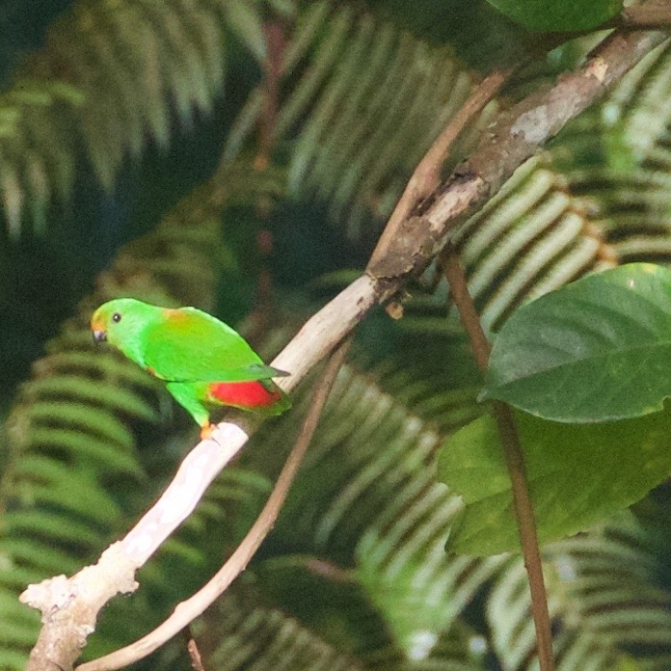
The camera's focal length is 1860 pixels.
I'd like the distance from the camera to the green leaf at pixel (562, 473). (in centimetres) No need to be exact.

106

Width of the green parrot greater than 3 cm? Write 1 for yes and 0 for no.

1

